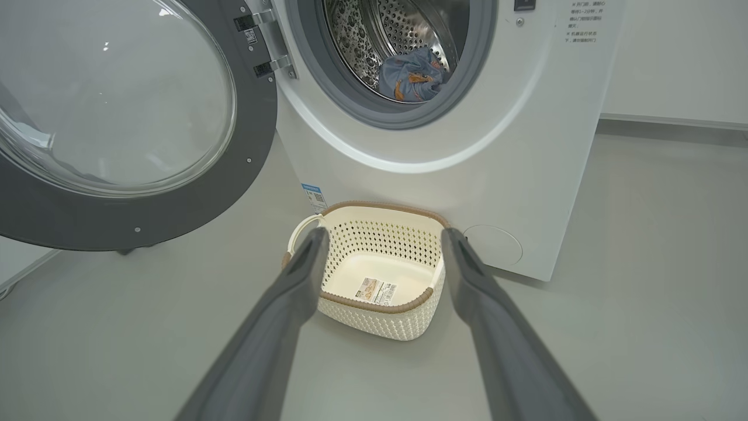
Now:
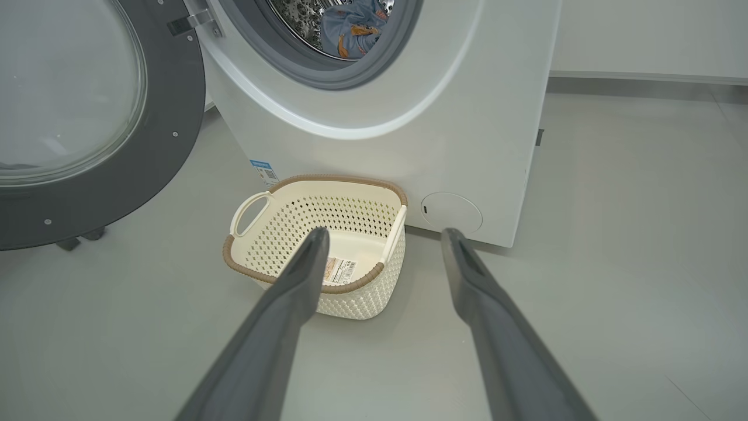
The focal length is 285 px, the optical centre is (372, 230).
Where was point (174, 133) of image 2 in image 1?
[248, 159]
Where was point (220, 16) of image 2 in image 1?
[297, 61]
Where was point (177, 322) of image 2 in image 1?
[226, 329]
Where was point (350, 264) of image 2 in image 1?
[391, 287]
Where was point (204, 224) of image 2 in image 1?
[251, 239]
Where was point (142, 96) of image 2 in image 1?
[229, 126]
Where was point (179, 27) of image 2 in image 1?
[261, 70]
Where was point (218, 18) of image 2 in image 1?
[295, 63]
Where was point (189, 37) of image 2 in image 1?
[270, 79]
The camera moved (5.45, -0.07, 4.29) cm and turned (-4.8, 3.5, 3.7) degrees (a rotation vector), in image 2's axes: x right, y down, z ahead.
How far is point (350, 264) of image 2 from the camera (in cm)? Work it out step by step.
Same point in image 1: (391, 287)
Lens distortion: small
Corrected for the turn = (391, 287) rotated by (4.8, -3.5, -3.7) degrees = (376, 262)
Parallax in x = 376 − 350 = 26 px
Pixels from centre = 376 − 372 = 4 px
Depth = (focal length × move right − pixels from centre × move ahead) / parallax = (285 × 5.45 − 4 × 4.29) / 26 = (1553.25 − 17.16) / 26 = 1536.09 / 26 = 59.1 cm
